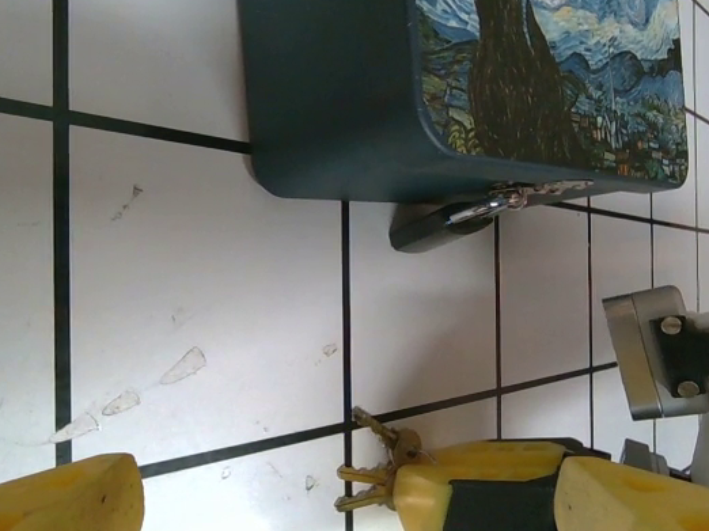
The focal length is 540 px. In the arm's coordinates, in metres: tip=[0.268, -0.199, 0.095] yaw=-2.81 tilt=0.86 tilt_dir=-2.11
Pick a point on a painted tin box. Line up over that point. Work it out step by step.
Painted tin box: pixel (332, 79)
Spot straight below the gripper: (155, 413)
Gap right in the picture ≈ 0.024 m
Gap up in the picture ≈ 0.089 m
Picture right, in the arm's axes = (cos(yaw), sin(yaw)) = (cos(-2.81), sin(-2.81)) = (-0.946, -0.326)
Picture up, in the arm's axes = (-sin(yaw), cos(yaw)) = (0.326, -0.946)
Move = gap right × picture right + gap up × picture up = 0.024 × (-0.946, -0.326) + 0.089 × (0.326, -0.946) = (0.006, -0.092) m
Goal = tip + move = (0.268, -0.199) + (0.006, -0.092) = (0.274, -0.291) m
Length of the move = √(0.006² + (-0.092)²) = 0.092 m
Lined up before the move (within 0.02 m)? 0.092 ≥ 0.02, so no
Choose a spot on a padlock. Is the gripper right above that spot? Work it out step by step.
Padlock: pixel (447, 226)
Spot straight below the gripper: (155, 413)
Gap right in the picture ≈ 0.096 m
Gap up in the picture ≈ 0.061 m
Picture right, in the arm's axes = (cos(yaw), sin(yaw)) = (cos(-2.81), sin(-2.81)) = (-0.946, -0.326)
Picture up, in the arm's axes = (-sin(yaw), cos(yaw)) = (0.326, -0.946)
Move = gap right × picture right + gap up × picture up = 0.096 × (-0.946, -0.326) + 0.061 × (0.326, -0.946) = (-0.071, -0.089) m
Goal = tip + move = (0.268, -0.199) + (-0.071, -0.089) = (0.197, -0.288) m
Length of the move = √((-0.071)² + (-0.089)²) = 0.114 m
Lined up (within 0.02 m)? 0.114 ≥ 0.02, so no
